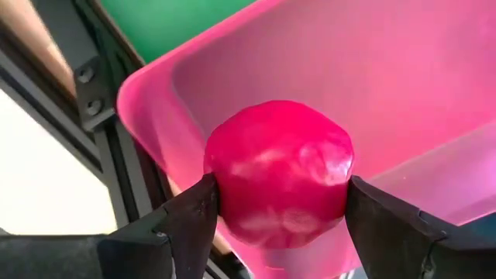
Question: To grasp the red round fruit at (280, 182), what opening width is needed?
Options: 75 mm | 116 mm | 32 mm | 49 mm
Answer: 49 mm

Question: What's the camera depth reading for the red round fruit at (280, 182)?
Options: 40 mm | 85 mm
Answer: 85 mm

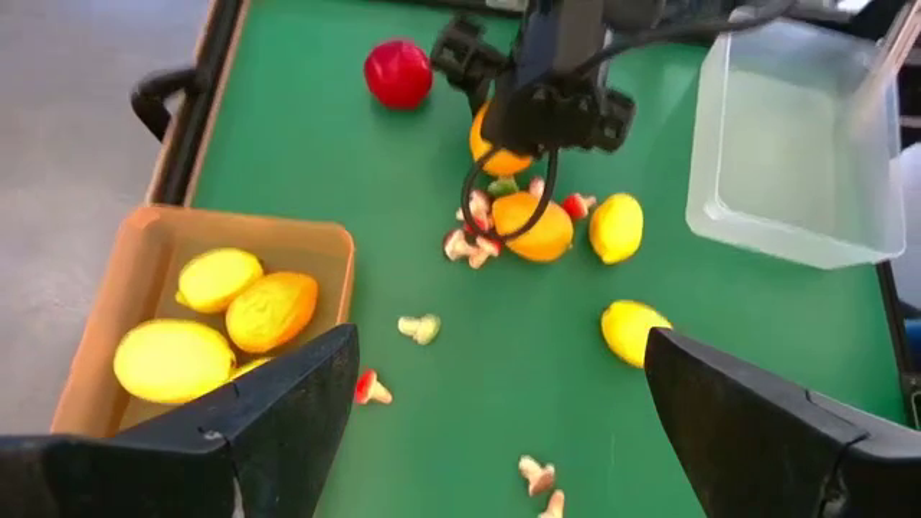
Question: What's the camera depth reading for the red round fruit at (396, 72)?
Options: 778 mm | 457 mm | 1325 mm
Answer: 457 mm

